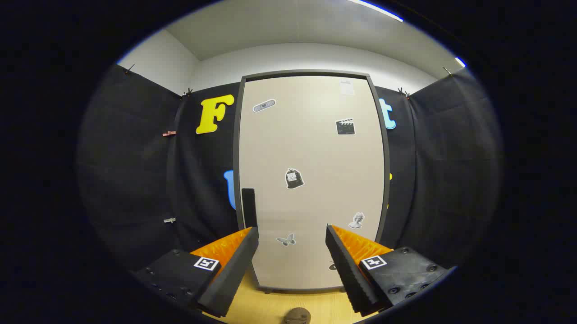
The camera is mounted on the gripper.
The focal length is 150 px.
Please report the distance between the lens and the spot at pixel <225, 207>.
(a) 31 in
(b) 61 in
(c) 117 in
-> (a)
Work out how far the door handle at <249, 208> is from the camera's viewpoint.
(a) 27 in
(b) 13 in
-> (b)
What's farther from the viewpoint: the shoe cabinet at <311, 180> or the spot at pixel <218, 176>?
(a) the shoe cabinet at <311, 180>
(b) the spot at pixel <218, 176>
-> (b)
